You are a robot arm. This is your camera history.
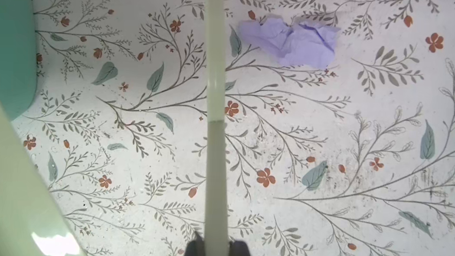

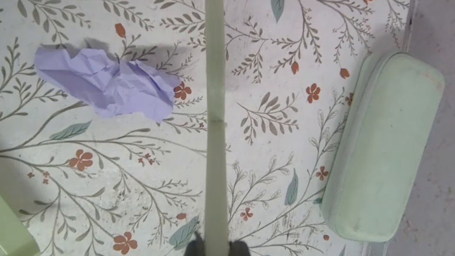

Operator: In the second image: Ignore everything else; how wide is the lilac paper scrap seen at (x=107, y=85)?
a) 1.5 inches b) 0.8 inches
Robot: a
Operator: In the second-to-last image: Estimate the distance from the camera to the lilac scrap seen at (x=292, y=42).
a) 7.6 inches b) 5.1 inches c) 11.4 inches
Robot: c
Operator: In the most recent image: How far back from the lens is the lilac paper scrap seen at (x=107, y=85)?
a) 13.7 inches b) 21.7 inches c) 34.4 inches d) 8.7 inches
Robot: d
